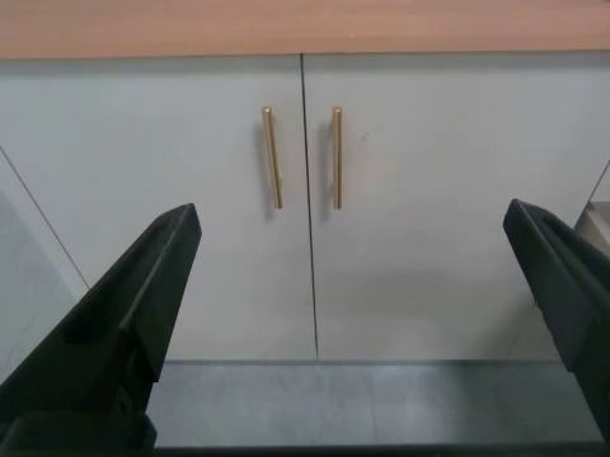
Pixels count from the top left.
Which is nearer to the camera, would you say: pixel x=399, y=84 or pixel x=555, y=363?
A: pixel x=555, y=363
B: pixel x=399, y=84
B: pixel x=399, y=84
